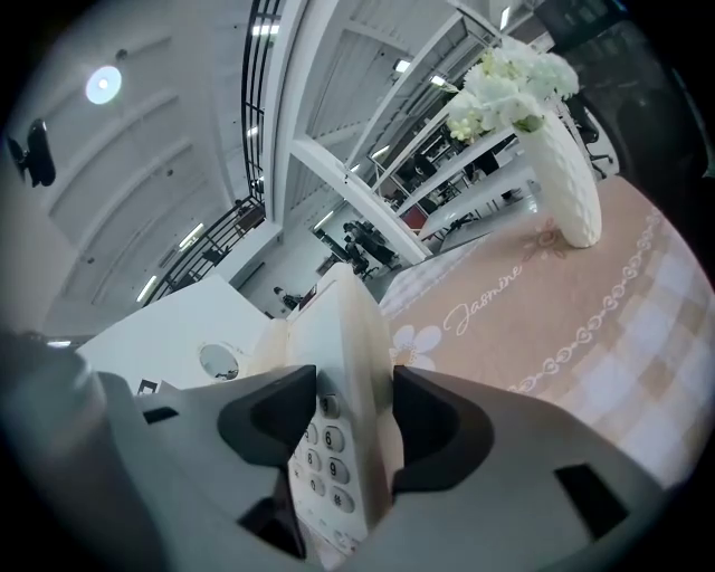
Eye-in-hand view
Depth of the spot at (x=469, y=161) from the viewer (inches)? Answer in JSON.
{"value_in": 41.4}

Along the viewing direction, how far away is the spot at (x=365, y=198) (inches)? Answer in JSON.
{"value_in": 73.7}

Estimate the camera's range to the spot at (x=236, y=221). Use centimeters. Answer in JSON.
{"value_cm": 356.2}

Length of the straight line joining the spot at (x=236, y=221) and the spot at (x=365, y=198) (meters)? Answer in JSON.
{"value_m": 3.565}

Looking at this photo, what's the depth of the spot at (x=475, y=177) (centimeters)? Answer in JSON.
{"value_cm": 166.1}

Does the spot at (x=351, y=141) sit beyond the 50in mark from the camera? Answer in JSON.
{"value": true}

